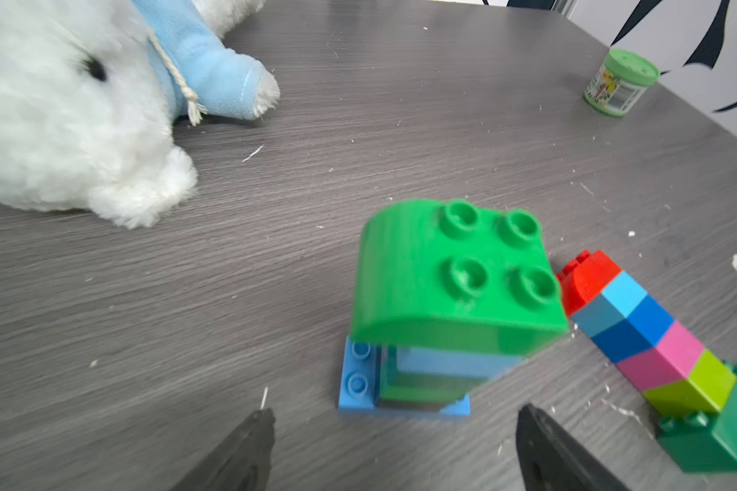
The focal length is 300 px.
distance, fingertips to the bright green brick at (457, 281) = 0.058 meters
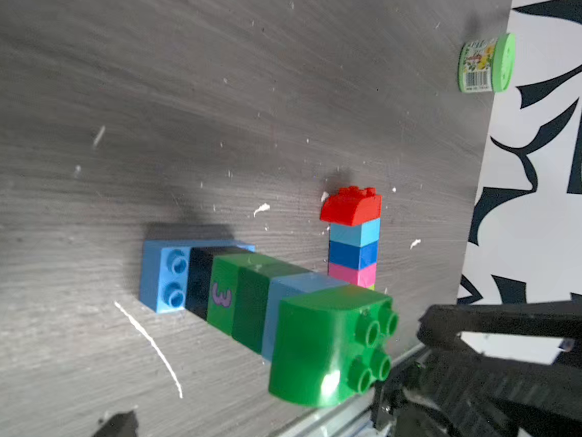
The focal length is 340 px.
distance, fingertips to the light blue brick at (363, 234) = 0.212 meters
